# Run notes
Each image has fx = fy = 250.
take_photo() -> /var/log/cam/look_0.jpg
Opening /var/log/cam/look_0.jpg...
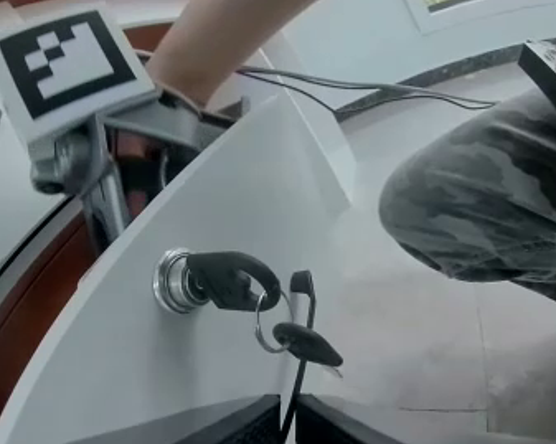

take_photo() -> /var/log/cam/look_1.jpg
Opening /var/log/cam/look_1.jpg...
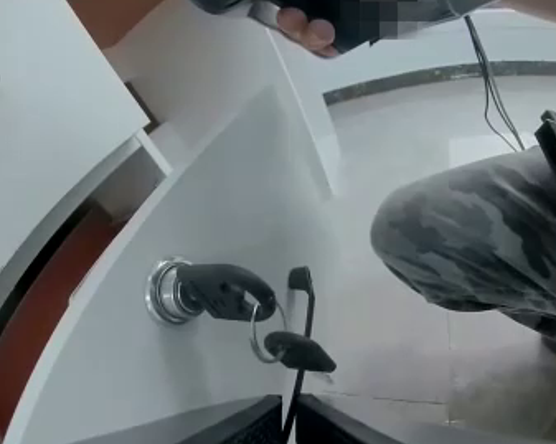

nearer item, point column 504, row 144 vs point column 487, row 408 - point column 487, row 408
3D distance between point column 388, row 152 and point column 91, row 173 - 99.1 centimeters
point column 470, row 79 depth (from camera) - 127.8 centimeters
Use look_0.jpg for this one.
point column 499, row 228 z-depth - 15.5 centimeters
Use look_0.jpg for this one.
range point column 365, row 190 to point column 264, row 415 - 85.6 centimeters
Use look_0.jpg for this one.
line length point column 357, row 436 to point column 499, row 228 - 18.8 centimeters
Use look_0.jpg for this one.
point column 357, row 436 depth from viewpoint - 5.6 centimeters
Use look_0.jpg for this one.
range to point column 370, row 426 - 6.1 centimeters
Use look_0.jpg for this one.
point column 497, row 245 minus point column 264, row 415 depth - 8.3 centimeters
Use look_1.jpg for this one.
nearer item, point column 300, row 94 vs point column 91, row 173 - point column 91, row 173
